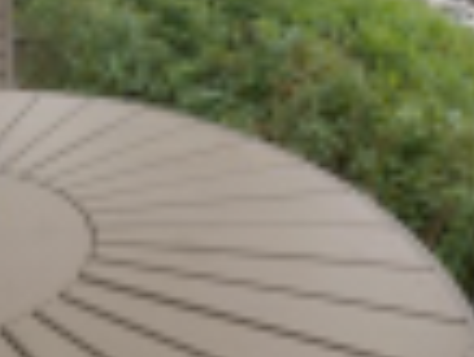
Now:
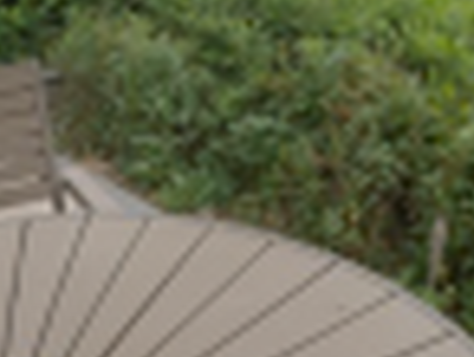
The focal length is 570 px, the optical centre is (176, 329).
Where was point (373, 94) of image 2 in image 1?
[318, 74]
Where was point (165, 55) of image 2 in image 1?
[126, 22]
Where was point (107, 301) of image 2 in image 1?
[49, 138]
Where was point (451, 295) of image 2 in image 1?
hidden
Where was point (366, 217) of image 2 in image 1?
hidden
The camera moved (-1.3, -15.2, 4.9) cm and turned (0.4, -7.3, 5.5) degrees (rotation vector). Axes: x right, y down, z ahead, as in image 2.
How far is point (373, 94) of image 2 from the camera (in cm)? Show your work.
In image 1: (318, 74)
Lens distortion: too large to triangulate
Estimated depth ≈ 169.9 cm
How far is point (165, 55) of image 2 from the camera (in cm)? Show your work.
In image 1: (126, 22)
Lens distortion: too large to triangulate
Estimated depth ≈ 225.1 cm
